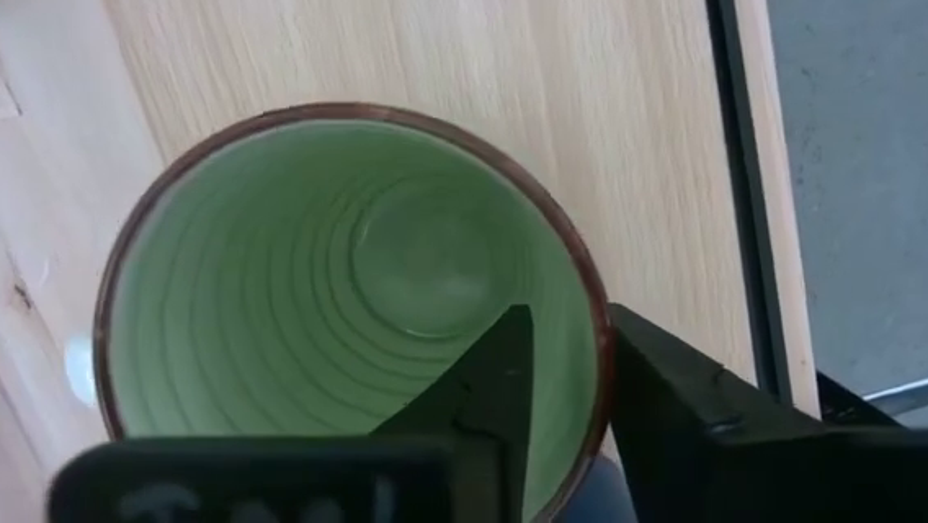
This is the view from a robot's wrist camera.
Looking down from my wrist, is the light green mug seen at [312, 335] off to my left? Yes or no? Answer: Yes
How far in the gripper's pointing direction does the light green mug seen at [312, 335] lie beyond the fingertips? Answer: Looks like 0.031 m.
